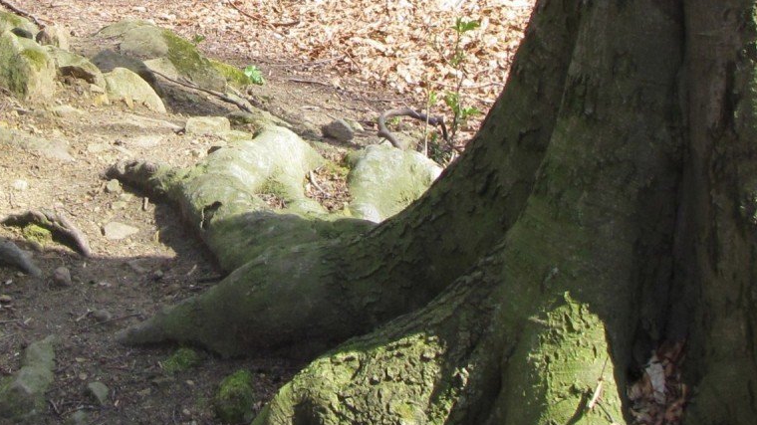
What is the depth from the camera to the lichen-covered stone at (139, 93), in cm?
636.7
